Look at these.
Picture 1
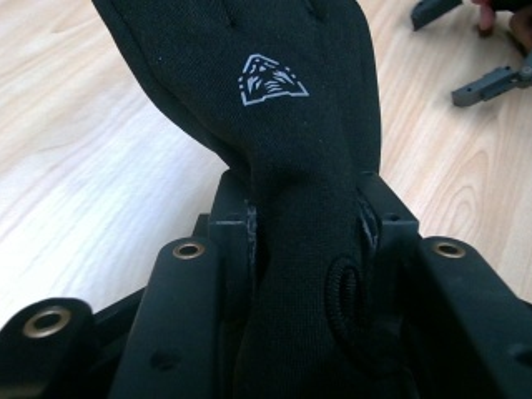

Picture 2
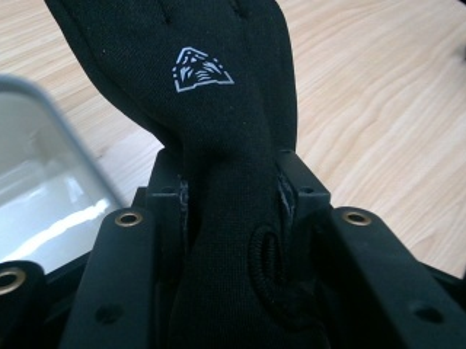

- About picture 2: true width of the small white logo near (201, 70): 0.6 inches
